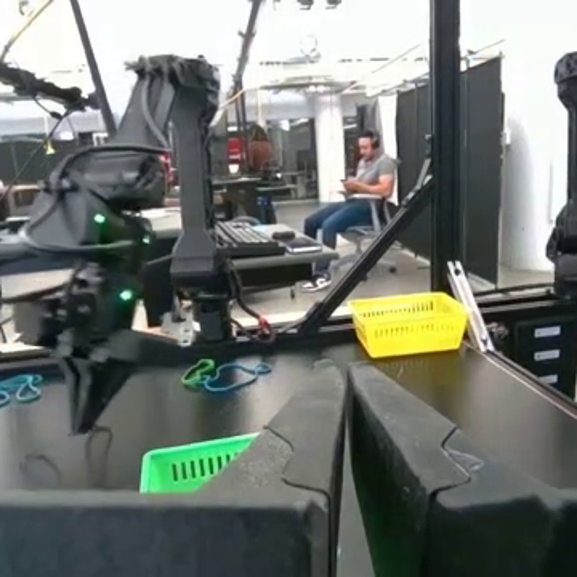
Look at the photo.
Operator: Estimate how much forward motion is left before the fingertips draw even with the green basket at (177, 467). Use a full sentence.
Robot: The remaining forward travel before the fingers are even with the green basket at (177, 467) is 9.3 inches.
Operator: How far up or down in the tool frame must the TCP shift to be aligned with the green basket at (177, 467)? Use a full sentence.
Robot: For the arm to point straight at the green basket at (177, 467), its up/down shift in gripper coordinates is 8.2 inches down.
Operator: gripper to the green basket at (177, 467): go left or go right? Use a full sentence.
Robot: With the gripper as reference, the green basket at (177, 467) sits to the left.
